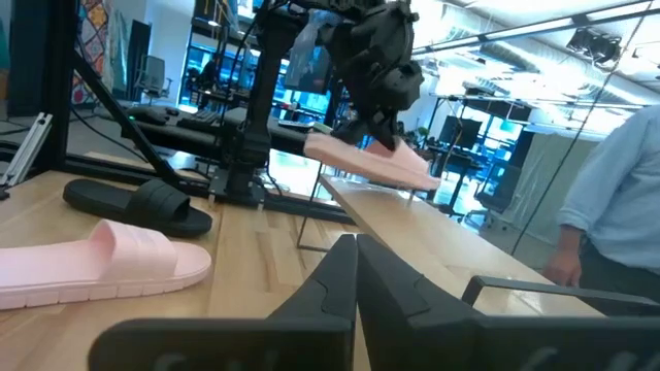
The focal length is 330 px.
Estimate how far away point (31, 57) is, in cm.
312.7
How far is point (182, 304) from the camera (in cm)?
38.7
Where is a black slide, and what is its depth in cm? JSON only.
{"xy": [152, 207], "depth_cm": 50.8}
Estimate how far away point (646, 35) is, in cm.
353.0
